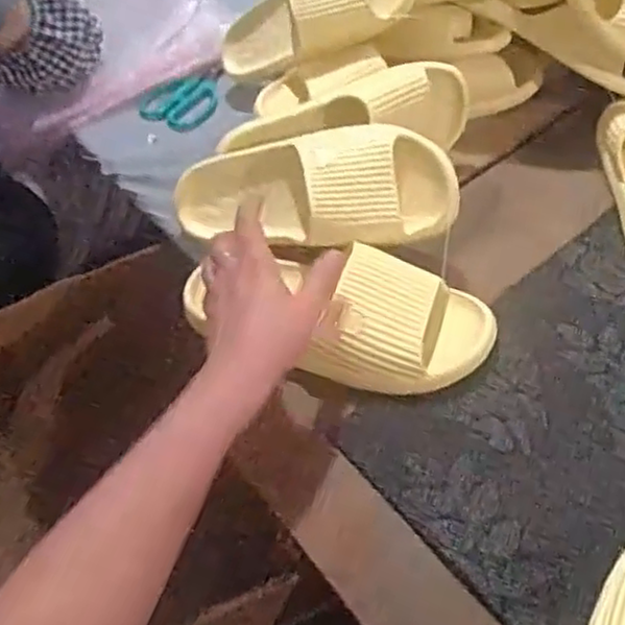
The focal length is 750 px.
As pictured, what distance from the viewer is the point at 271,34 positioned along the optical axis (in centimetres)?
79.1

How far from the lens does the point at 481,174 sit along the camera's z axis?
2.386 ft

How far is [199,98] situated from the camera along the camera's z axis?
835mm

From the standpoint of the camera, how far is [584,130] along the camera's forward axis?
75.3 centimetres

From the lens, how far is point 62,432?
2.731 feet

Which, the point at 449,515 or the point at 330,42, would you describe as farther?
the point at 330,42

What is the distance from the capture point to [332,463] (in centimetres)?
56.2

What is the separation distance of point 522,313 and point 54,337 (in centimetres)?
45.7

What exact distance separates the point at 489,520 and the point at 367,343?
14.3 cm

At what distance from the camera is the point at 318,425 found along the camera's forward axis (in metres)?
0.580

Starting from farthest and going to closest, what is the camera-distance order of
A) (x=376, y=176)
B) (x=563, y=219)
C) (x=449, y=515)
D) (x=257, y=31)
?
(x=257, y=31)
(x=563, y=219)
(x=376, y=176)
(x=449, y=515)

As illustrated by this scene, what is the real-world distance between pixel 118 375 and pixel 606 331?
20.19 inches

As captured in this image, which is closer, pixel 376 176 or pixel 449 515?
pixel 449 515

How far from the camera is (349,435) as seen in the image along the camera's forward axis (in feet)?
1.888

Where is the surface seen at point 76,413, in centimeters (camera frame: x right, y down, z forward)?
(-25.5, 10.5, 83.8)

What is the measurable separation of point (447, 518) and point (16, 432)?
1.544 ft

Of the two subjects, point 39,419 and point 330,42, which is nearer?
point 330,42

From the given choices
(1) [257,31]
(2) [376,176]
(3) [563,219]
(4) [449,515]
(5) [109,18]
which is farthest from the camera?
(5) [109,18]

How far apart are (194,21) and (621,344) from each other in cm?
57.4

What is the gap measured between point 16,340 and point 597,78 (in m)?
0.629

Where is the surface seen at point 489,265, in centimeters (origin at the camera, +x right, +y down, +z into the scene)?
(15.4, -4.3, 65.4)

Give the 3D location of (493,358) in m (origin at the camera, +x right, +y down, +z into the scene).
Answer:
(0.140, 0.033, 0.596)

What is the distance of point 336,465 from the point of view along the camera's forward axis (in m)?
0.561
